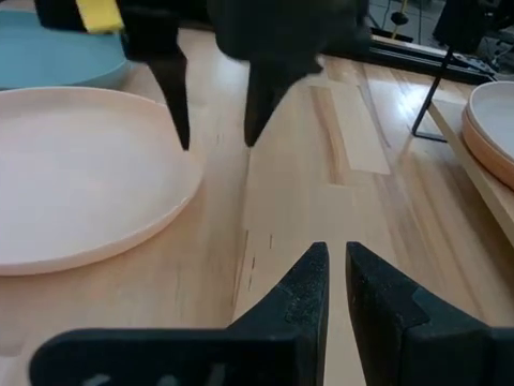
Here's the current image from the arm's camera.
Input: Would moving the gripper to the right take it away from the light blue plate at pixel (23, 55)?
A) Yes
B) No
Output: A)
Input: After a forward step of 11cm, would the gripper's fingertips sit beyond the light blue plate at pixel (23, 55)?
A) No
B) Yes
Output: A)
